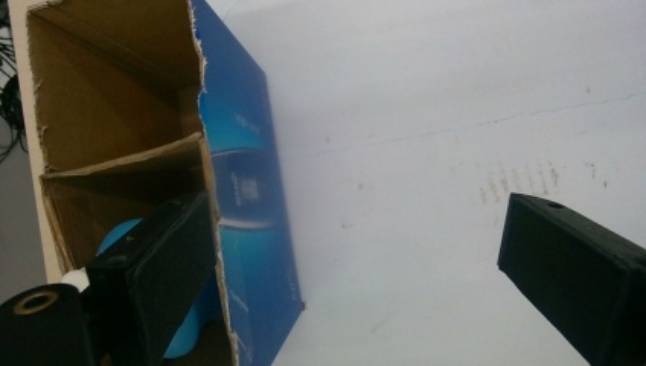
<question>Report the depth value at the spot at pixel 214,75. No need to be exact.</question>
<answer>The camera is 19 centimetres from the spot at pixel 214,75.</answer>
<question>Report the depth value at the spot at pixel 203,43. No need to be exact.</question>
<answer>The camera is 18 centimetres from the spot at pixel 203,43.</answer>
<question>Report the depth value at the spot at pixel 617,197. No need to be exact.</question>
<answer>The camera is 28 centimetres from the spot at pixel 617,197.</answer>
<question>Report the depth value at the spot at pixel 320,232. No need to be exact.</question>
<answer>The camera is 32 centimetres from the spot at pixel 320,232.</answer>
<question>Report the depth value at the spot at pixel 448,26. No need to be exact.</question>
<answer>The camera is 31 centimetres from the spot at pixel 448,26.</answer>
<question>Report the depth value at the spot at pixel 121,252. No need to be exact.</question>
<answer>The camera is 7 centimetres from the spot at pixel 121,252.</answer>
